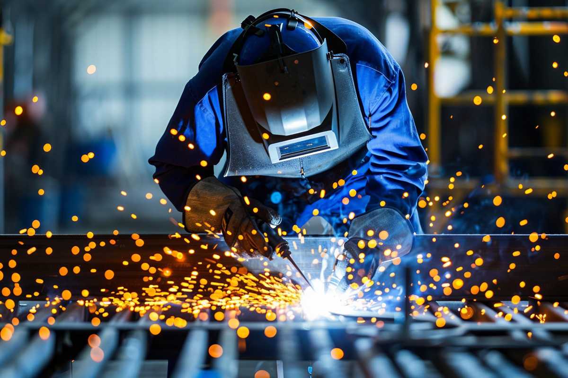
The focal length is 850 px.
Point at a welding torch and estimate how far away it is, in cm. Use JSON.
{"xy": [281, 247], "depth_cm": 166.7}
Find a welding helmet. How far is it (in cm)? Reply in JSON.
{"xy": [287, 97], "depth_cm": 160.9}
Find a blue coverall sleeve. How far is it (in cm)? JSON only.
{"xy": [394, 152], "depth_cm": 187.3}
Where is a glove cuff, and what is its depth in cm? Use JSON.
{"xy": [386, 224], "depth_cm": 176.3}
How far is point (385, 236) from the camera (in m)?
1.746
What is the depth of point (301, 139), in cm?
165.7
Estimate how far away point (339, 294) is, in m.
1.676
